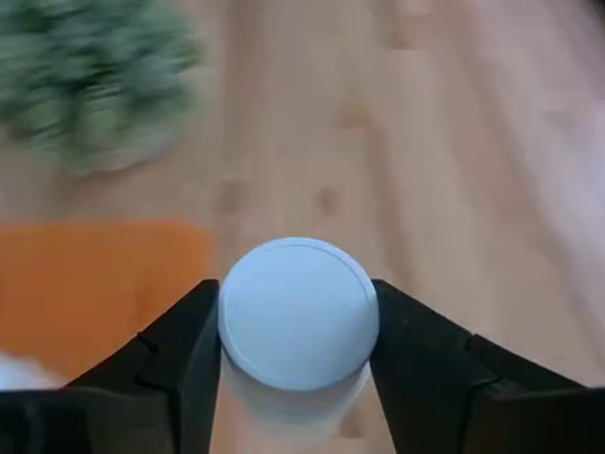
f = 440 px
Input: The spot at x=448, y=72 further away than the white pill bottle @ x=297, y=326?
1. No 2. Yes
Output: 2
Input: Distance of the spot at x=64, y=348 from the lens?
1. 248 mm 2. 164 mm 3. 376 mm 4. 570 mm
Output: 1
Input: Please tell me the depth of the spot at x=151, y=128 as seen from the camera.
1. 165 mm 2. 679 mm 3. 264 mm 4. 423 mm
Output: 3
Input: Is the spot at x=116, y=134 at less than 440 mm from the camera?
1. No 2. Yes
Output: 2
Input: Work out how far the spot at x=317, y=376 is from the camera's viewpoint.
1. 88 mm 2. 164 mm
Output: 1
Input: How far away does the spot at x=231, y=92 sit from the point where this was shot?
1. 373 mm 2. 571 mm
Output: 1
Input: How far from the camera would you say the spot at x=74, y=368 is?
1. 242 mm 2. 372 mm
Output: 1
